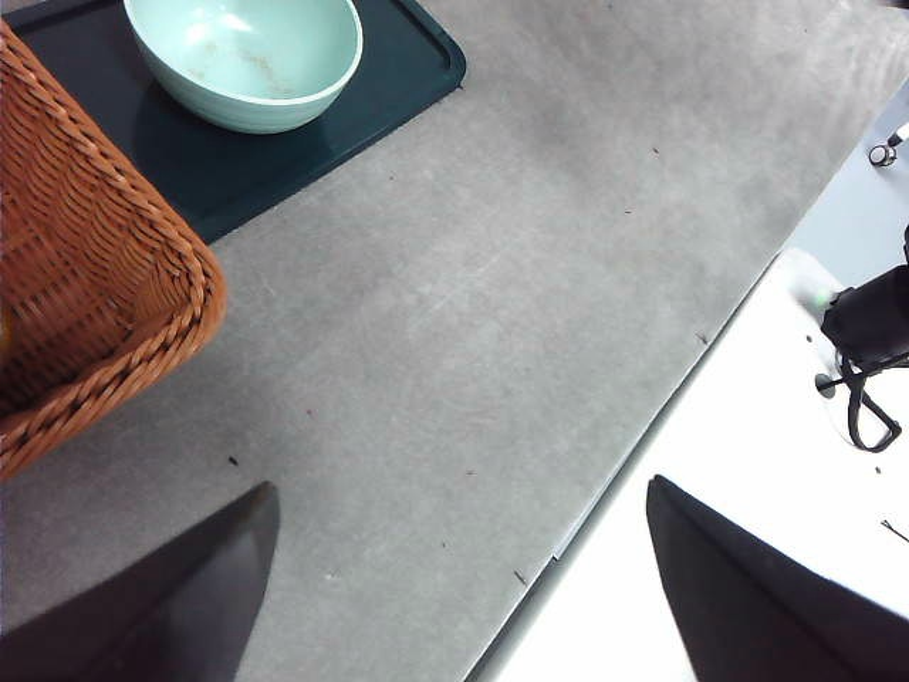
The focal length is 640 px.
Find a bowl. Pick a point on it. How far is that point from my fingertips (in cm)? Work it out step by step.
Where the fingertips would meet: pixel (470, 497), depth: about 12.3 cm
Bowl: pixel (260, 67), depth: about 39.7 cm
Forward = object depth - fingertip depth = 39.7 - 12.3 = 27.4 cm
Right of the fingertips: about -12.6 cm
Down from the fingertips: about -19.8 cm
Total distance = sqrt(forward^2 + right^2 + down^2) = sqrt(27.4^2 + (-12.6)^2 + (-19.8)^2) = 36.1 cm
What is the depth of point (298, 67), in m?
0.395
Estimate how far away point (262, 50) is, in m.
0.400
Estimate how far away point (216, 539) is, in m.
0.097
